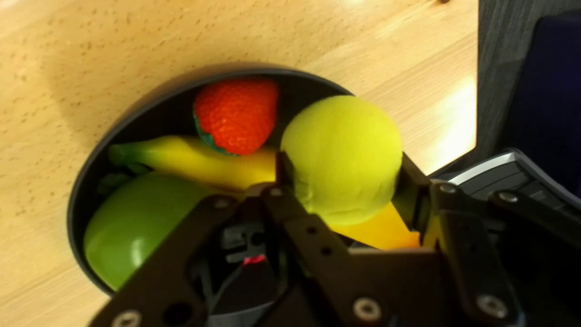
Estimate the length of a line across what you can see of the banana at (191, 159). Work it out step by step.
True size ≈ 2.5 cm
Opposite edges: (189, 179), (195, 137)
Size in pixels = √((195 - 189)² + (179 - 137)²) = 42 px
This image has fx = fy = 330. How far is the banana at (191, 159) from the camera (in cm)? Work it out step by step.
Depth = focal length × true size / size in pixels = 330 × 2.5 / 42 = 19.6 cm
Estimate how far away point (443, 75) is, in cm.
26.9
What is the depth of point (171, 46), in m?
0.18
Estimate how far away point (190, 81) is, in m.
0.14
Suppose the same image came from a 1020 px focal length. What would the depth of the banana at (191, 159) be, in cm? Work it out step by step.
Depth = focal length × true size / size in pixels = 1020 × 2.5 / 42 = 60.7 cm
